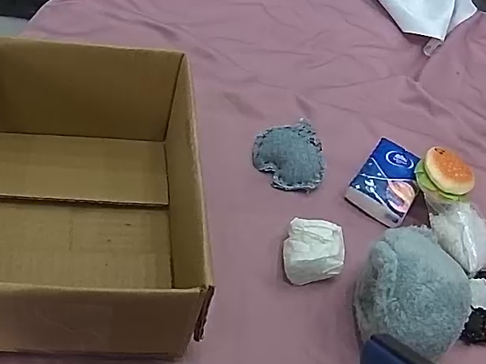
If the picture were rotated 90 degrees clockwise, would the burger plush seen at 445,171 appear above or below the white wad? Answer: below
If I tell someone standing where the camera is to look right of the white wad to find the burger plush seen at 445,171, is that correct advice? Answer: yes
